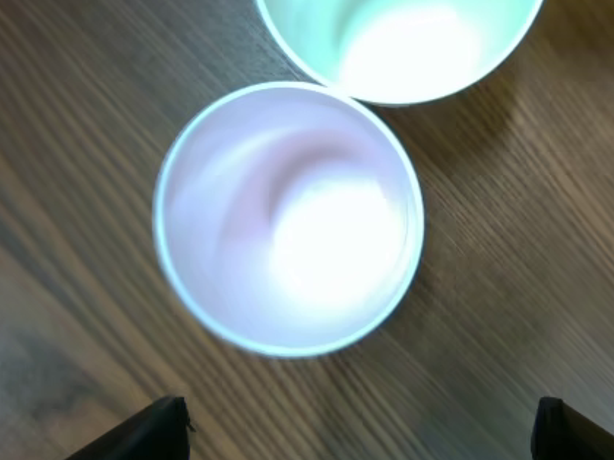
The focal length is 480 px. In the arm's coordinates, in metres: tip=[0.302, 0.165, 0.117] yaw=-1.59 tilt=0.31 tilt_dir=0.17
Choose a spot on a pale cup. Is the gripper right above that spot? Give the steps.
Pale cup: at (398, 31)
Where the gripper would land: (377, 286)
Error right in the image ≈ 0.007 m
Error up in the image ≈ 0.111 m
Image right, in the arm's axes = (cos(yaw), sin(yaw)) = (cos(-1.59), sin(-1.59)) = (-0.019, -1.000)
Image up, in the arm's axes = (-sin(yaw), cos(yaw)) = (1.000, -0.019)
Move = error right × image right + error up × image up = 0.007 × (-0.019, -1.000) + 0.111 × (1.000, -0.019) = (0.111, -0.009) m
Target = tip + move = (0.302, 0.165) + (0.111, -0.009) = (0.413, 0.156) m
Distance to move = √(0.111² + (-0.009)²) = 0.111 m
Lined up (within 0.02 m)? 0.111 ≥ 0.02, so no
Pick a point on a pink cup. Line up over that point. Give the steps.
Pink cup: at (290, 219)
Where the gripper would land: (377, 286)
Error right in the image ≈ -0.040 m
Error up in the image ≈ 0.029 m
Image right, in the arm's axes = (cos(yaw), sin(yaw)) = (cos(-1.59), sin(-1.59)) = (-0.019, -1.000)
Image up, in the arm's axes = (-sin(yaw), cos(yaw)) = (1.000, -0.019)
Move = error right × image right + error up × image up = -0.040 × (-0.019, -1.000) + 0.029 × (1.000, -0.019) = (0.030, 0.039) m
Target = tip + move = (0.302, 0.165) + (0.030, 0.039) = (0.332, 0.204) m
Distance to move = √(0.030² + 0.039²) = 0.049 m
Lined up before the move (within 0.02 m)? 0.049 ≥ 0.02, so no
